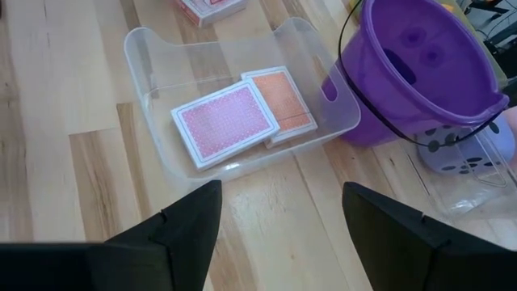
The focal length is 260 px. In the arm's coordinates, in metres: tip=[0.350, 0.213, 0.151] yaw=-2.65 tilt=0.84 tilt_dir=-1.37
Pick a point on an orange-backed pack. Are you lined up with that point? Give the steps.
Orange-backed pack: pixel (282, 102)
Spot straight below the gripper: (216, 234)
Gap right in the picture ≈ 0.063 m
Gap up in the picture ≈ 0.149 m
Picture right, in the arm's axes = (cos(yaw), sin(yaw)) = (cos(-2.65), sin(-2.65)) = (-0.882, -0.472)
Picture up, in the arm's axes = (-sin(yaw), cos(yaw)) = (0.472, -0.882)
Move = gap right × picture right + gap up × picture up = 0.063 × (-0.882, -0.472) + 0.149 × (0.472, -0.882) = (0.015, -0.161) m
Goal = tip + move = (0.350, 0.213) + (0.015, -0.161) = (0.365, 0.052) m
Distance to move = √(0.015² + (-0.161)²) = 0.162 m
Lined up (within 0.02 m)? 0.162 ≥ 0.02, so no
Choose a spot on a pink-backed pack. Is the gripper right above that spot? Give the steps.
Pink-backed pack: pixel (226, 121)
Spot straight below the gripper: (216, 234)
Gap right in the picture ≈ -0.004 m
Gap up in the picture ≈ 0.103 m
Picture right, in the arm's axes = (cos(yaw), sin(yaw)) = (cos(-2.65), sin(-2.65)) = (-0.882, -0.472)
Picture up, in the arm's axes = (-sin(yaw), cos(yaw)) = (0.472, -0.882)
Move = gap right × picture right + gap up × picture up = -0.004 × (-0.882, -0.472) + 0.103 × (0.472, -0.882) = (0.052, -0.089) m
Goal = tip + move = (0.350, 0.213) + (0.052, -0.089) = (0.402, 0.124) m
Distance to move = √(0.052² + (-0.089)²) = 0.103 m
Lined up (within 0.02 m)? 0.103 ≥ 0.02, so no
